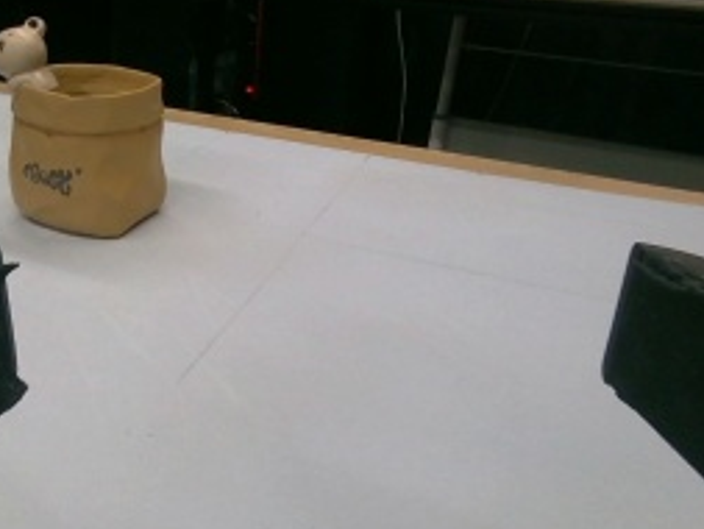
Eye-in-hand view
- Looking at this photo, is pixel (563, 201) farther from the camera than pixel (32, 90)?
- Yes
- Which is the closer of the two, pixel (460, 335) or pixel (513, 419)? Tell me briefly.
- Comparing pixel (460, 335) with pixel (513, 419), the nearer to the camera is pixel (513, 419).
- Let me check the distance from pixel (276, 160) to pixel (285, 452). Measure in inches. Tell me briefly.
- Taking depth into account, pixel (276, 160) and pixel (285, 452) are 11 inches apart.
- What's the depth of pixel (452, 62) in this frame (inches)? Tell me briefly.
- Measured from the camera, pixel (452, 62) is 65 inches away.
